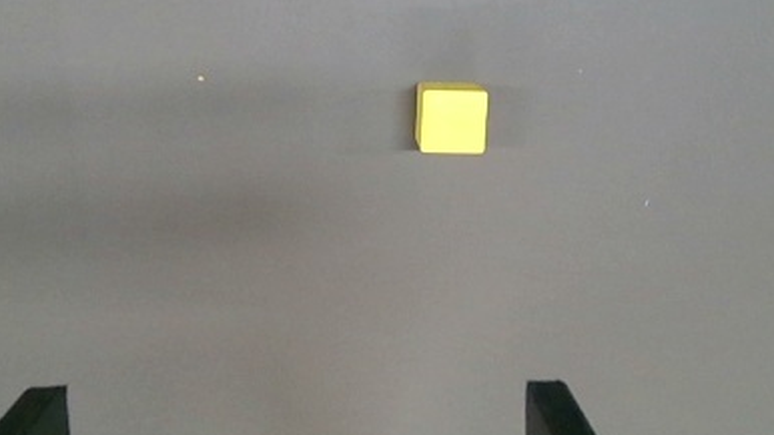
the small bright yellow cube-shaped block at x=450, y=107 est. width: 5.2 centimetres
